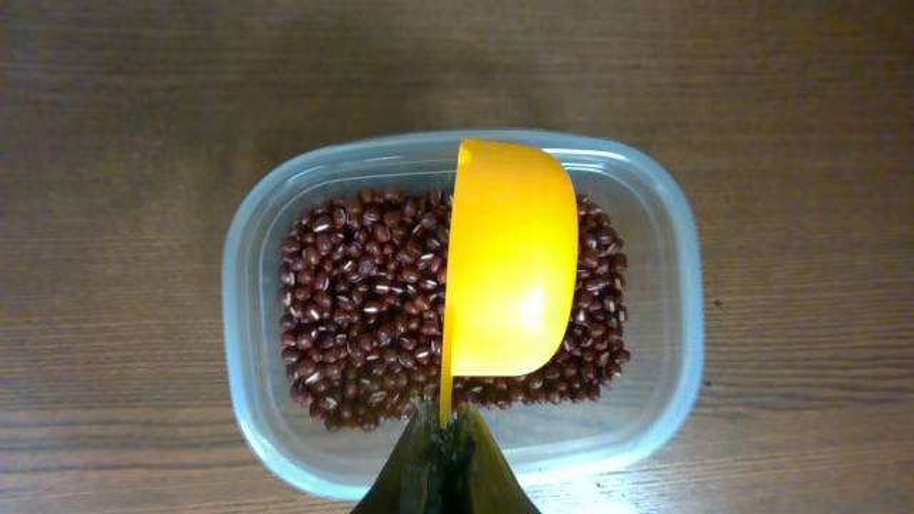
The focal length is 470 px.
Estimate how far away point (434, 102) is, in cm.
22.8
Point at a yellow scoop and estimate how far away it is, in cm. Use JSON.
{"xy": [511, 252], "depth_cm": 10.7}
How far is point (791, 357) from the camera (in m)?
0.249
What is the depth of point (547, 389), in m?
0.197
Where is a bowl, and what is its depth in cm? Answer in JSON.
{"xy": [649, 413], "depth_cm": 16.5}
